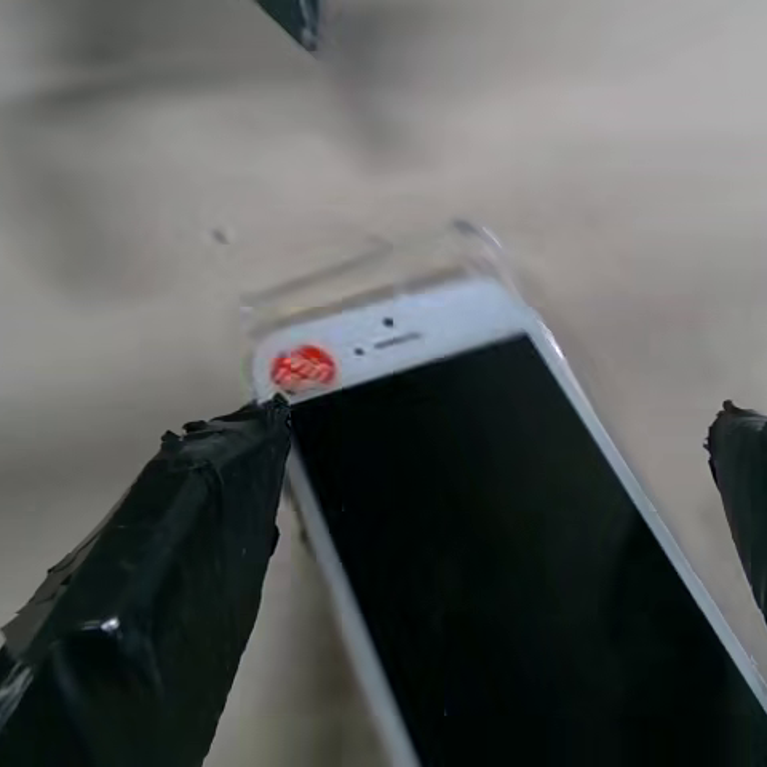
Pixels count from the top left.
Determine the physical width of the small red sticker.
Something like 0.5 inches.
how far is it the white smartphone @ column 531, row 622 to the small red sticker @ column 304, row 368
About 2.5 inches apart.
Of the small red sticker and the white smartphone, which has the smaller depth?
Closer: the white smartphone
